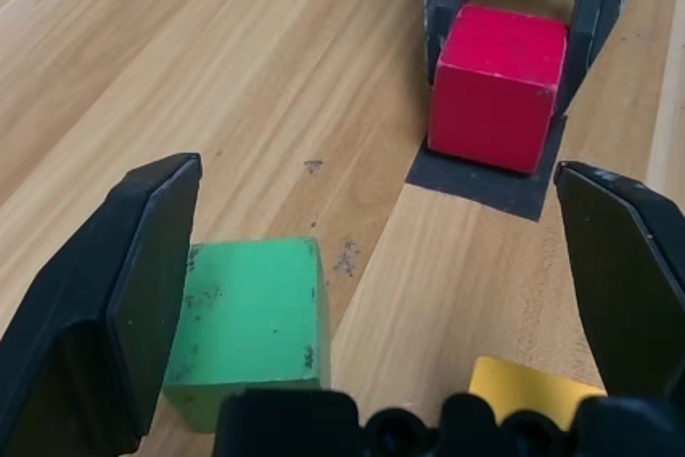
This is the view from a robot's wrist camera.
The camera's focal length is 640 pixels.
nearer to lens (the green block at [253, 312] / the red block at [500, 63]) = the green block
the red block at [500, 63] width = 4cm
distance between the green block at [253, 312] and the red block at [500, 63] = 11cm
